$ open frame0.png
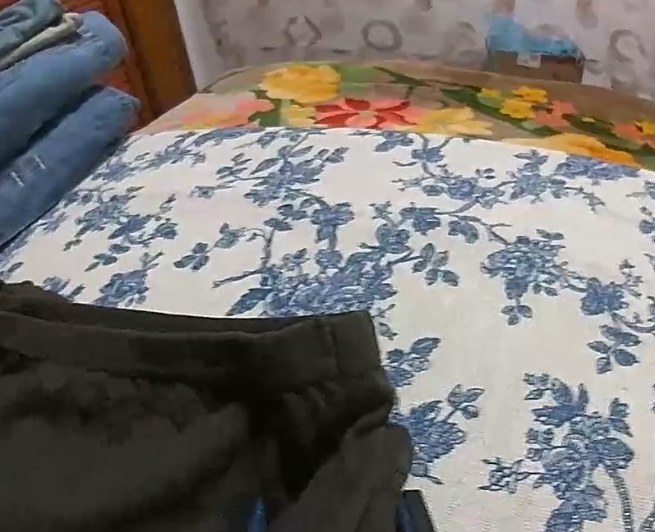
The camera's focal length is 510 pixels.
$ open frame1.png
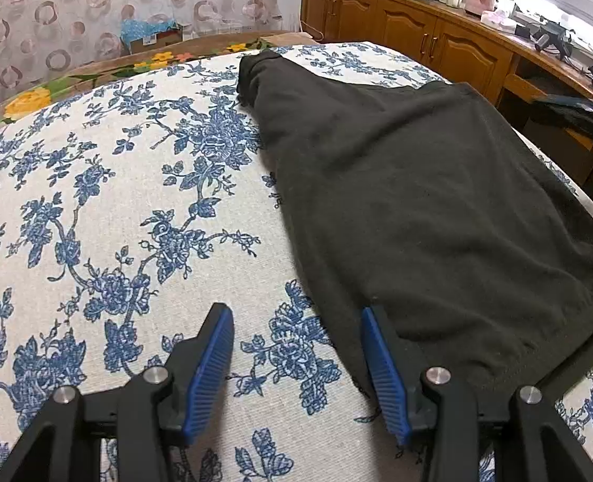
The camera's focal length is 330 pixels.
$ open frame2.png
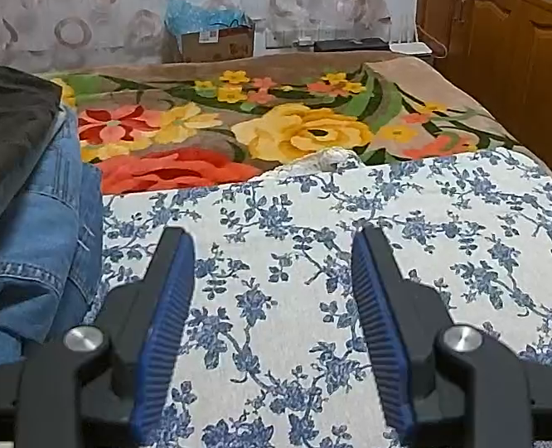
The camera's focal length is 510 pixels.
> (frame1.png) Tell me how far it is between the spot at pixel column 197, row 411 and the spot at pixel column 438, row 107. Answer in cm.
approximately 26.4 cm
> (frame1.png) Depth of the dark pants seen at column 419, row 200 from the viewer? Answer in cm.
approximately 16.1 cm
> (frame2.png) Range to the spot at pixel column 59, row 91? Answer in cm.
approximately 41.1 cm
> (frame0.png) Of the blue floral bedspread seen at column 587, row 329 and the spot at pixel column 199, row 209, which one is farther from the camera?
the spot at pixel column 199, row 209
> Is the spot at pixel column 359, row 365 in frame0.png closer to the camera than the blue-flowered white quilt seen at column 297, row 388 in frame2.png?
yes
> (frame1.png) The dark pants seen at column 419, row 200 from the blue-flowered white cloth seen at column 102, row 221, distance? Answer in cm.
approximately 17.2 cm
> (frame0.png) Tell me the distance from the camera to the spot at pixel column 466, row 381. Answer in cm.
approximately 14.6 cm
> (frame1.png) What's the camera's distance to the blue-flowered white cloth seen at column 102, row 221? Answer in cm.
approximately 15.6 cm
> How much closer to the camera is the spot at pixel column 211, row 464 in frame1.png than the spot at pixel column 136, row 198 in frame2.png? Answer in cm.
40.7 cm
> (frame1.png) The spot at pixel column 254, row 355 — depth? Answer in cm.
approximately 12.0 cm
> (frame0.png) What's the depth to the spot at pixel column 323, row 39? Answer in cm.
approximately 197.0 cm
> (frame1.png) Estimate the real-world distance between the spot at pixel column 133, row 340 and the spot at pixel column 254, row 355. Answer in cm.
approximately 5.1 cm
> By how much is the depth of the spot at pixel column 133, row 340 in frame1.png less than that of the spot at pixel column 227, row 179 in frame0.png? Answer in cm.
15.6 cm
